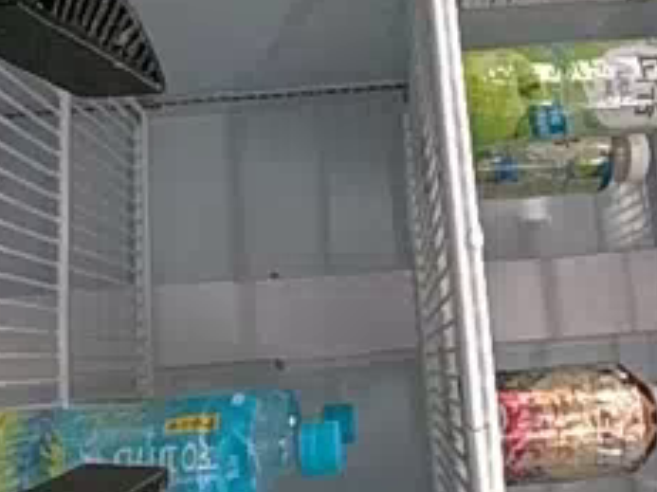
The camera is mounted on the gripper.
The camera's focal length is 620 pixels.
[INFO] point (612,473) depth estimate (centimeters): 32.7
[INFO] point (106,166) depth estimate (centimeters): 66.4
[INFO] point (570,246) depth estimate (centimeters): 63.8
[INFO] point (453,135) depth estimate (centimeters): 30.4
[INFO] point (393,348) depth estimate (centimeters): 61.8
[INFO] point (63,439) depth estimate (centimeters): 33.7
